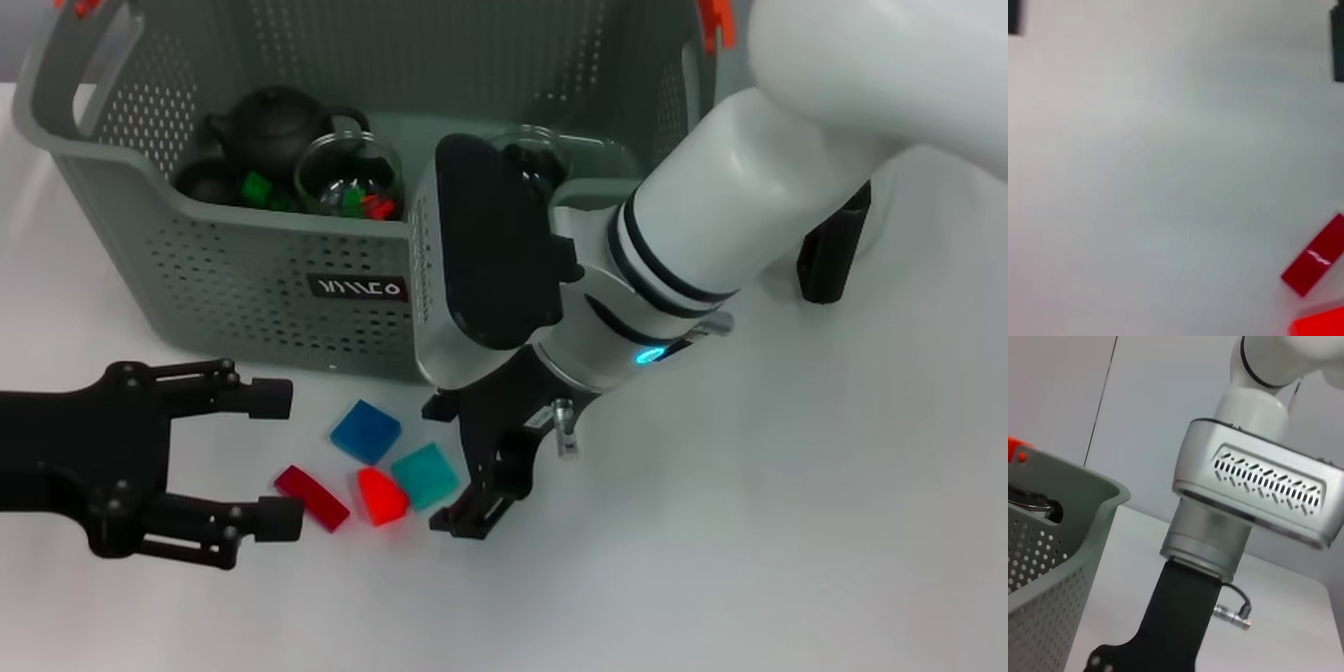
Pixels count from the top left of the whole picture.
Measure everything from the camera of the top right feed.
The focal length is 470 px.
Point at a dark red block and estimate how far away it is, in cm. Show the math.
Location: (1321, 253)
Edge pixels: (1308, 243), (1332, 264)
Size in pixels = √((1332 - 1308)² + (264 - 243)²) = 32 px
Physical size ≈ 1.5 cm
Distance = focal length × physical size / size in pixels = 470 × 1.5 / 32 = 22.0 cm
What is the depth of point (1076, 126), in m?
0.281
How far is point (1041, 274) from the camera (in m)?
0.237
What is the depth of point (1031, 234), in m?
0.247
